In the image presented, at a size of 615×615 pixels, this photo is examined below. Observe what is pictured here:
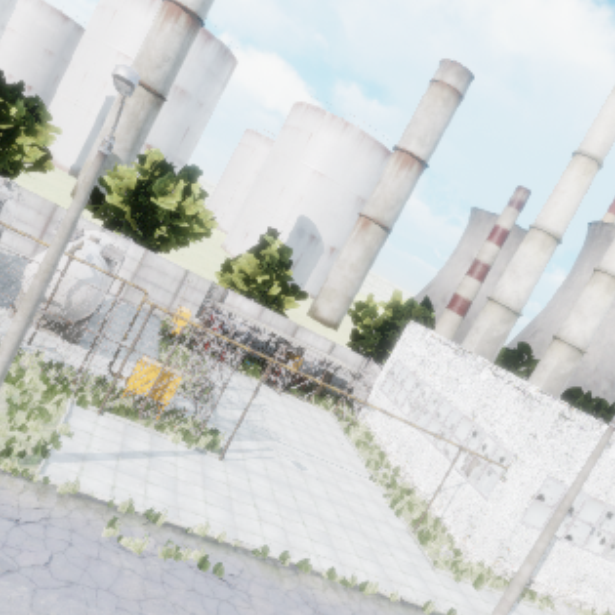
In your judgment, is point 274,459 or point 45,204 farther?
point 45,204

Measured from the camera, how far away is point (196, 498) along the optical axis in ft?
67.1

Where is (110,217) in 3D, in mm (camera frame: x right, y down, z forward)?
(-13507, -6072, 45461)

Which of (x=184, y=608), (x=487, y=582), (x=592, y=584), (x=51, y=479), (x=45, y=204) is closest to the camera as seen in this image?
(x=184, y=608)

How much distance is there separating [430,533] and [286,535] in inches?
358

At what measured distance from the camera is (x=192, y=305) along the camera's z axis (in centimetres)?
4399

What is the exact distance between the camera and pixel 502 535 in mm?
26604

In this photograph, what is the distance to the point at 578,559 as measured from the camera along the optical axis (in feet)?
91.0

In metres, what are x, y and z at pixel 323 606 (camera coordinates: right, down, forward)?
(0.52, 8.77, 17.72)

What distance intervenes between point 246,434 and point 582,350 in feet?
100

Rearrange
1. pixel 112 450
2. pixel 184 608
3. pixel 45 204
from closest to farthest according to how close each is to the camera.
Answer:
pixel 184 608 → pixel 112 450 → pixel 45 204

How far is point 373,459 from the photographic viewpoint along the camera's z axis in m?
33.4

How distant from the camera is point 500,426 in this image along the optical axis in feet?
95.2

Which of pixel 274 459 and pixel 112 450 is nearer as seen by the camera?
pixel 112 450

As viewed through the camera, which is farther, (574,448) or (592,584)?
(592,584)

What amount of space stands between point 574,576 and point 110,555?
2254 centimetres

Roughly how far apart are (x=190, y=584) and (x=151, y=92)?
77973mm

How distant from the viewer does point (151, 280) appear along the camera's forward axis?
43.1 meters

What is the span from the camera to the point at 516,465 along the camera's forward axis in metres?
26.7

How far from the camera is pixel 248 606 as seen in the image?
16.0 metres

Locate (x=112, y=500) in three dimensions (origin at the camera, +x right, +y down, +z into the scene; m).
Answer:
(-5.33, 5.42, 17.51)

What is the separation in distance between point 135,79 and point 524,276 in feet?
124

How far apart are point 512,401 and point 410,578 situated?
418 inches
